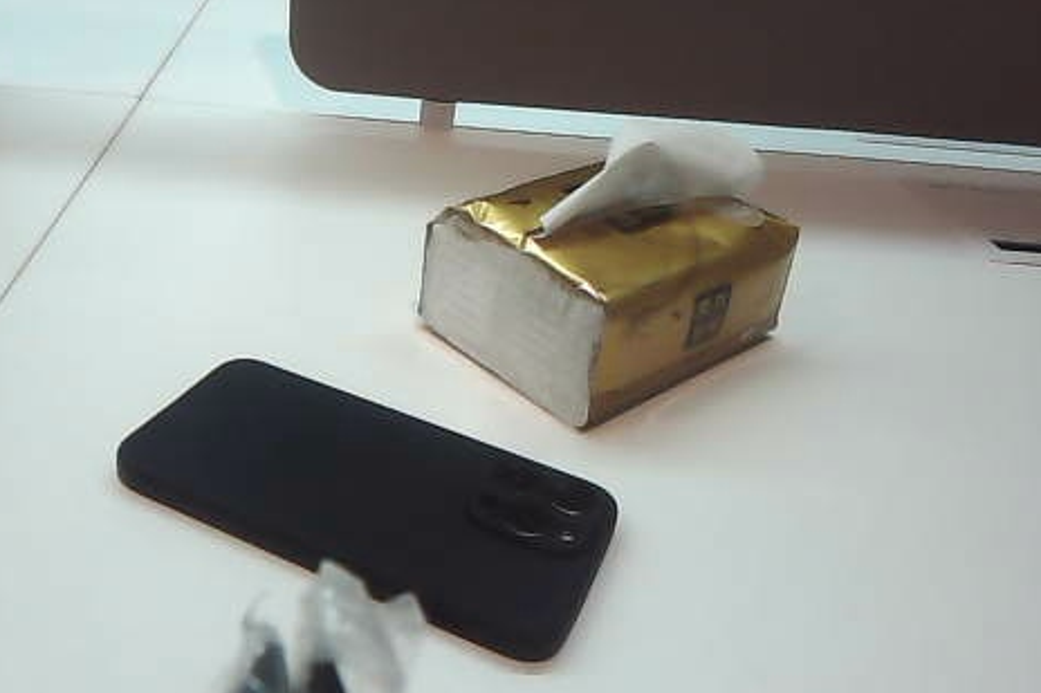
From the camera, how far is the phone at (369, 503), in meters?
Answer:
0.335 m
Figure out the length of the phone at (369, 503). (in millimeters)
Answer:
162 mm
